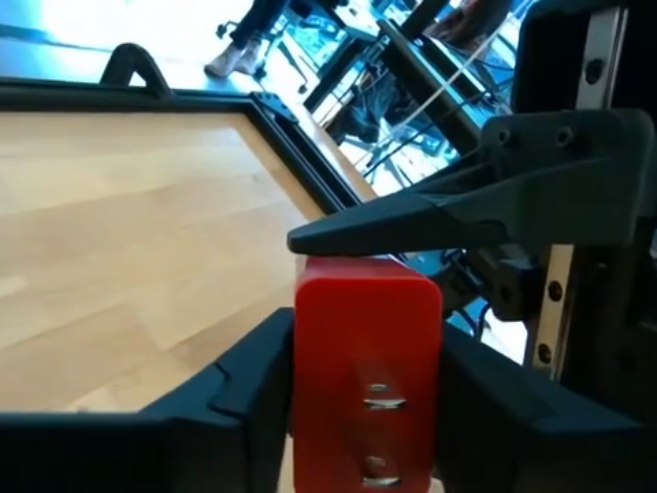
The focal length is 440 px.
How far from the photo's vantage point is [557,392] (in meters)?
0.067

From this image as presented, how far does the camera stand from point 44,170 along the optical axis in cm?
34.4

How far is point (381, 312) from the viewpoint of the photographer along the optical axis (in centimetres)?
8.4

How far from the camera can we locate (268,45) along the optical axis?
9.283 feet

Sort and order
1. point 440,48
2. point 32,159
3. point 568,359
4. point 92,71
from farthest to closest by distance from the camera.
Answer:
point 92,71, point 440,48, point 32,159, point 568,359

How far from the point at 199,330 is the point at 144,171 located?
0.172 meters

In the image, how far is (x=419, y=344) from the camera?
0.085m

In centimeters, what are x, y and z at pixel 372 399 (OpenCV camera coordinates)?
(0.8, 2.9, 8.4)

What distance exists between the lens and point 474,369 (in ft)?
0.244

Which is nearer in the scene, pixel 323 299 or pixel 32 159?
pixel 323 299

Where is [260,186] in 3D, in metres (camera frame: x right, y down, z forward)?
(-0.082, -0.072, 0.532)

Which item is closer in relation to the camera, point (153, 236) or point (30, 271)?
point (30, 271)

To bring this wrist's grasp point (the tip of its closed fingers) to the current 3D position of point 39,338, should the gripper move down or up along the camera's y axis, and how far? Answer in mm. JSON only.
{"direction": "down", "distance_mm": 37}

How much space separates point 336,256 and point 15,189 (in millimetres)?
316

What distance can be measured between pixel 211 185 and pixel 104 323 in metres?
0.211

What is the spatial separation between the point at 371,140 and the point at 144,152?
213.4cm

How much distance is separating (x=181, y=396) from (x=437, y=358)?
4.8cm

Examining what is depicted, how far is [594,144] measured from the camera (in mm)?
107

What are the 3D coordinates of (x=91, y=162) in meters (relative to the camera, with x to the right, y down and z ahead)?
(-0.210, -0.074, 0.382)

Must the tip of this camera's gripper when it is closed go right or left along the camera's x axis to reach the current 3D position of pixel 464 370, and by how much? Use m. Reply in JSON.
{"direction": "right", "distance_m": 0.017}

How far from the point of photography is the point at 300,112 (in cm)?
71.8

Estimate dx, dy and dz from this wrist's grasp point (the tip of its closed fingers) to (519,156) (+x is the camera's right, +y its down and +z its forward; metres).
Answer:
(0.050, -0.046, 0.021)

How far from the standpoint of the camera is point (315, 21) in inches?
114.84

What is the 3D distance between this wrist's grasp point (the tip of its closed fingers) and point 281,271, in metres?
0.356

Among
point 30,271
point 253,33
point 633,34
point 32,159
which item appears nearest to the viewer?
point 633,34

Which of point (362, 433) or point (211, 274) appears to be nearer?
point (362, 433)

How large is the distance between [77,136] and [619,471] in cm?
44.6
